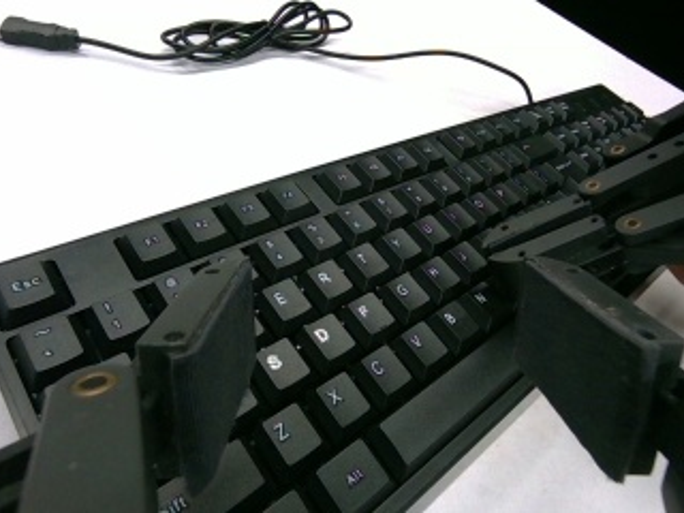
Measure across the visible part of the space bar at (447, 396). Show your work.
Actual span ≈ 1.5 cm
Opposite edges: (436, 382), (468, 420)
Apparent span = √((468 - 436)² + (420 - 382)²) = 50 px
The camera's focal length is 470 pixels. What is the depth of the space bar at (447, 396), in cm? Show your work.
Distance from the camera = focal length × actual span / apparent span = 470 × 1.5 / 50 = 14.1 cm
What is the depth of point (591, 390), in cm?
7.7
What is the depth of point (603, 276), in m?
0.216
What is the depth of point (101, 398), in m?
0.064
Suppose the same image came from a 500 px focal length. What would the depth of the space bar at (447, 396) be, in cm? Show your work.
Distance from the camera = focal length × actual span / apparent span = 500 × 1.5 / 50 = 15.0 cm
